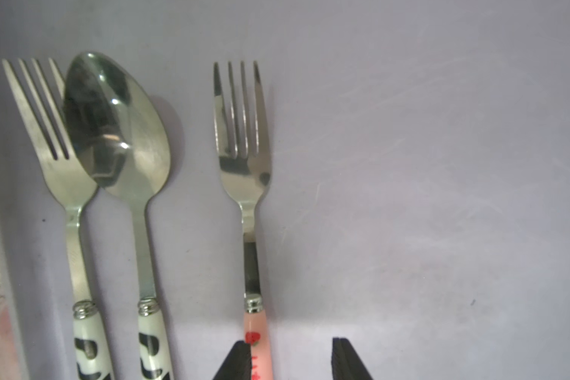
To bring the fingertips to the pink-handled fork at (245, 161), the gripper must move 2.1 centimetres left, 5.4 centimetres up and 5.2 centimetres forward.
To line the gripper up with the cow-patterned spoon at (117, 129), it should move 7.0 centimetres left and 6.9 centimetres up.
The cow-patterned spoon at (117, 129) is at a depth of 10.2 centimetres.
